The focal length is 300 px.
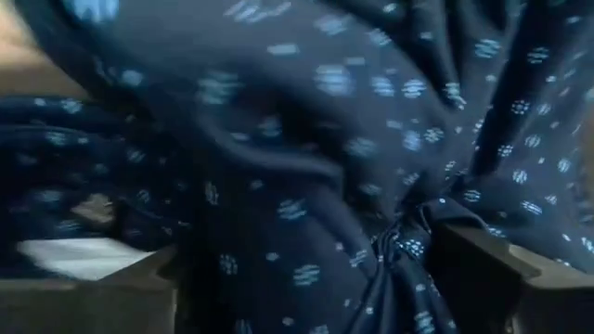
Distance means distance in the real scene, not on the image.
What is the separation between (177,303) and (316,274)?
3.1 centimetres

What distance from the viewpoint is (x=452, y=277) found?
0.275ft

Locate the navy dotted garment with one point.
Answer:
(324, 121)

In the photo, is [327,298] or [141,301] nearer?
[141,301]

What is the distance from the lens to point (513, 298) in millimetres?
63

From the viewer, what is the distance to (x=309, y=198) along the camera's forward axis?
7.0 cm

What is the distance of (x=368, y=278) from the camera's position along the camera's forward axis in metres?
0.075

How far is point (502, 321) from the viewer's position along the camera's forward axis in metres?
0.066

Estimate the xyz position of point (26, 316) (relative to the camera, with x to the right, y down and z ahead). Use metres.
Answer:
(-0.033, 0.018, 0.035)

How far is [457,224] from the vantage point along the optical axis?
0.088m

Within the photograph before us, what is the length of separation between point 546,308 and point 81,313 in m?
0.077

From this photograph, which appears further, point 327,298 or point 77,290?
point 327,298

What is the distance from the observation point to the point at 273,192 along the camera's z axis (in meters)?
0.069

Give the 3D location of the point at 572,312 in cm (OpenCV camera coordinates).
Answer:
(4.6, 2.5, 5.1)

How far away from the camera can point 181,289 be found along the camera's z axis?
0.063 meters

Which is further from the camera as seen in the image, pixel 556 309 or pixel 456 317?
pixel 456 317

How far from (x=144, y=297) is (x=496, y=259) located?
7.3cm
